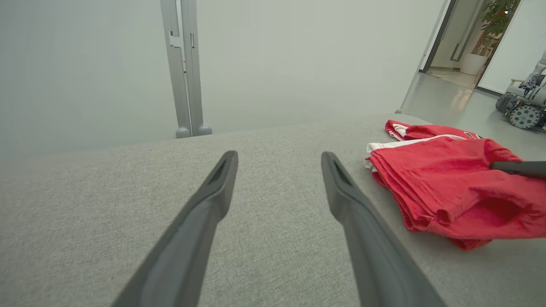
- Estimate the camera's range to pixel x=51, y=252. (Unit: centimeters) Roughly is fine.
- 16 centimeters
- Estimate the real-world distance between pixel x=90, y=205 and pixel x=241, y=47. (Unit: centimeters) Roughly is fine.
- 53 centimeters
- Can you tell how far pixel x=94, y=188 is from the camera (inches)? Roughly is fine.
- 9 inches
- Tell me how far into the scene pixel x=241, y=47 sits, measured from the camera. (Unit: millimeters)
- 592 millimeters
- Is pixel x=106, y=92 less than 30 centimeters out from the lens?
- no
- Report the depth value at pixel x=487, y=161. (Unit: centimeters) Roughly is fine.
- 26 centimeters
